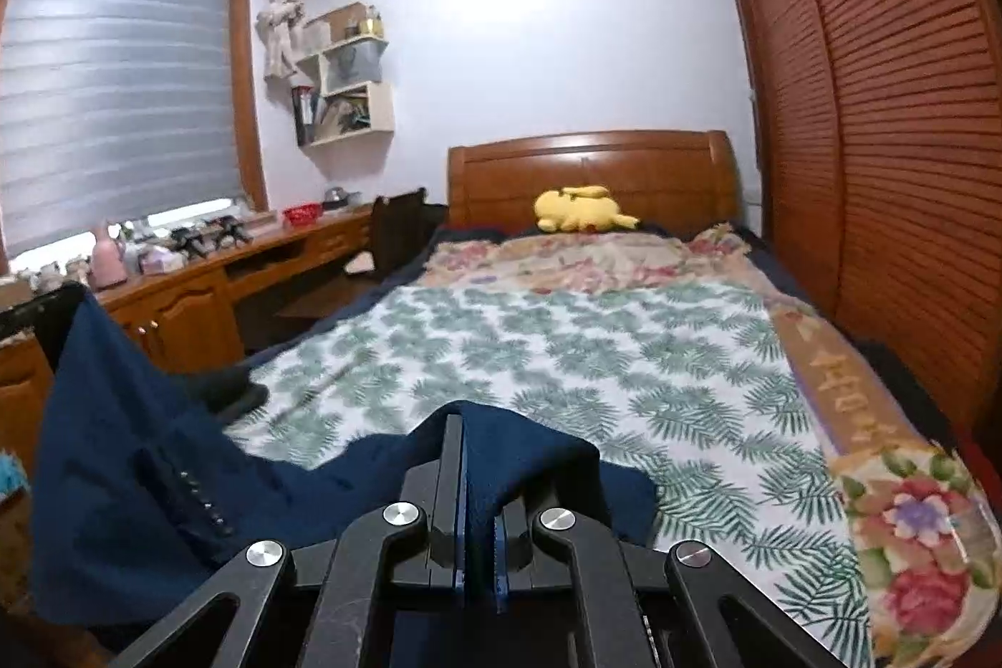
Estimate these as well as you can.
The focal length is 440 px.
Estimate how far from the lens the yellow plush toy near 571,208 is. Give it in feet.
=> 6.2 ft
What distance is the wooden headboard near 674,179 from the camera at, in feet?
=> 6.1 ft
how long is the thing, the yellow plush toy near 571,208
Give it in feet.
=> 1.3 ft
